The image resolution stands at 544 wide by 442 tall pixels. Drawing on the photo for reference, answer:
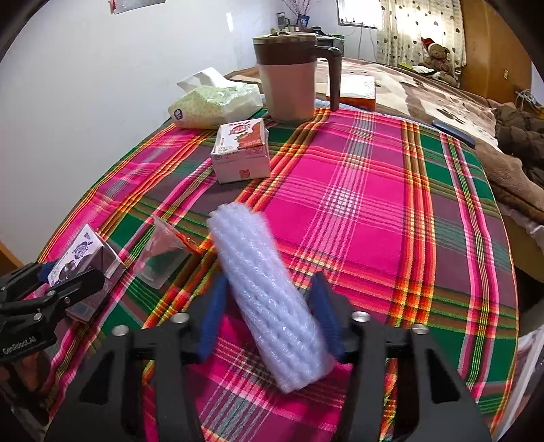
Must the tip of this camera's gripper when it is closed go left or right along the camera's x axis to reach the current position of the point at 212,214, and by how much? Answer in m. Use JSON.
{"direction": "left", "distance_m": 0.036}

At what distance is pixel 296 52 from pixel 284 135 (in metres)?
0.112

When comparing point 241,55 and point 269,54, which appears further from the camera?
point 241,55

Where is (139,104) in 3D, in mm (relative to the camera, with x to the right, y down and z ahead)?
(-753, -722, 914)

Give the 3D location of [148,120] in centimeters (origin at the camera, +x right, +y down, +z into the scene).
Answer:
(-72.7, -65.3, 102.5)

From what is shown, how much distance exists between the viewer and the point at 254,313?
0.094m

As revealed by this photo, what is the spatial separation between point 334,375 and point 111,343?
10.6 cm

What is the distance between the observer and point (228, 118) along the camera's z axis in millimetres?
258

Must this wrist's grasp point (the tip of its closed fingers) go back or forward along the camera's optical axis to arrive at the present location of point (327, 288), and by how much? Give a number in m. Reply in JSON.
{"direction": "back", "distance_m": 0.034}

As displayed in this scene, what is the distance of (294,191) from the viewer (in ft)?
0.570

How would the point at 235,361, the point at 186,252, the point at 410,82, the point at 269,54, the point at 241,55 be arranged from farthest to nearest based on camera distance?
1. the point at 241,55
2. the point at 410,82
3. the point at 269,54
4. the point at 186,252
5. the point at 235,361

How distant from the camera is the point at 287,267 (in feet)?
0.432

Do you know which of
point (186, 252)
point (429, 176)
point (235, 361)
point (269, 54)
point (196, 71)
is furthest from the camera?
point (196, 71)

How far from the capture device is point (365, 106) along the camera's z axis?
0.285 metres

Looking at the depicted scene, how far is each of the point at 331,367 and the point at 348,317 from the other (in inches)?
1.00

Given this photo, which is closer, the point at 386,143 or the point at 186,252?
the point at 186,252

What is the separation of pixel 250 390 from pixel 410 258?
13.0 cm

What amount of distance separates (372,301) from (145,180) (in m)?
0.262

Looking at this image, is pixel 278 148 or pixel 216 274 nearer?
pixel 216 274

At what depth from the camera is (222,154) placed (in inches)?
6.76

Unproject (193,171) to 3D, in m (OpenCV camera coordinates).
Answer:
(-0.080, -0.061, 0.218)

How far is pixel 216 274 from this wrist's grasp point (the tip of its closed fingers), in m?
0.035

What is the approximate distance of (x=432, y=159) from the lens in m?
0.186

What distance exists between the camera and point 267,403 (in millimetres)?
80

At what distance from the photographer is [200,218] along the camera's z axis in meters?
0.169

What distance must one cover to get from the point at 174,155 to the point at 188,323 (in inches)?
9.42

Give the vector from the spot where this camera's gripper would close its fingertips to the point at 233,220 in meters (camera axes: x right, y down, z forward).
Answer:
(-0.021, -0.040, -0.005)
